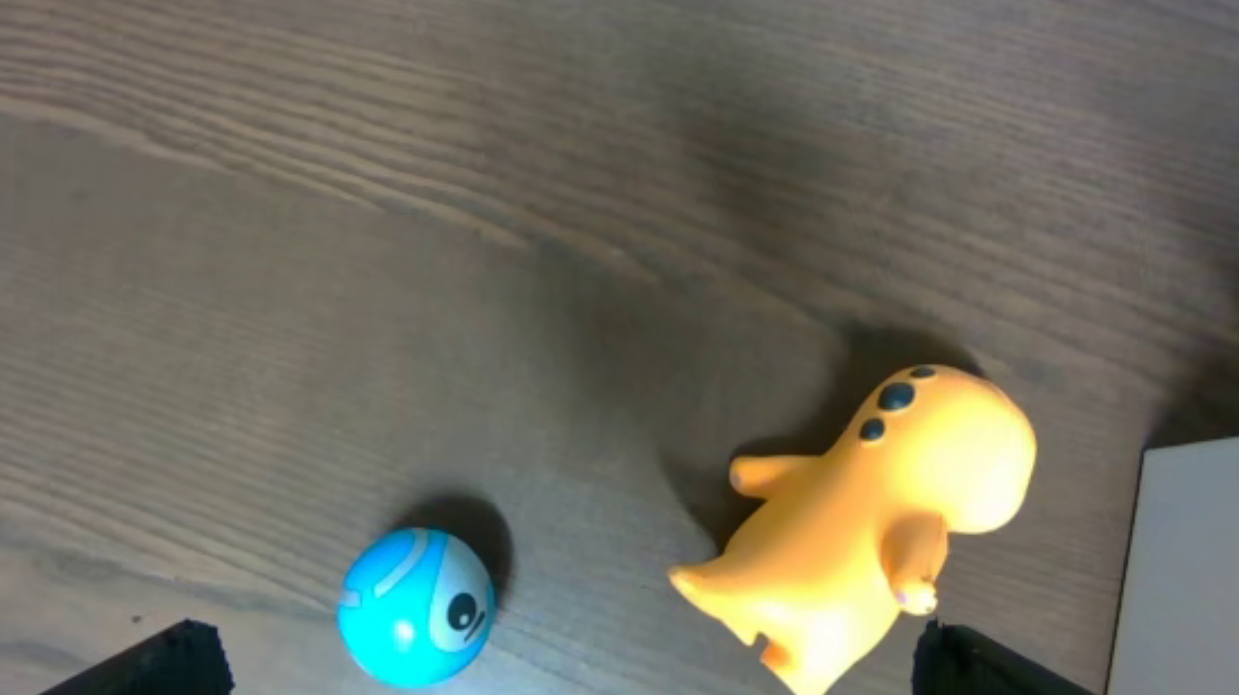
If the yellow dinosaur toy were moved slightly leftward in the frame, would it get farther from the blue ball in the image?
(1) yes
(2) no
Answer: (2) no
Name the side of the blue ball where the yellow dinosaur toy isn't, right or left.
(1) left
(2) right
Answer: (1) left
